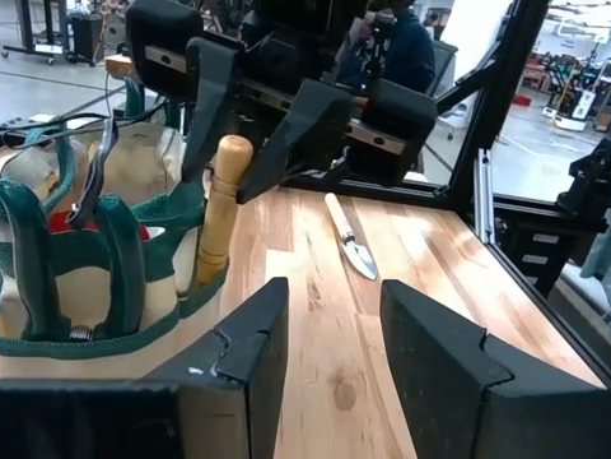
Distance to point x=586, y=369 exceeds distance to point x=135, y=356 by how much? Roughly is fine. Roughly 199 mm.
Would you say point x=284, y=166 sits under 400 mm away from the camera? Yes.
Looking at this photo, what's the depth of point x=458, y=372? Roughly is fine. Roughly 64 mm.
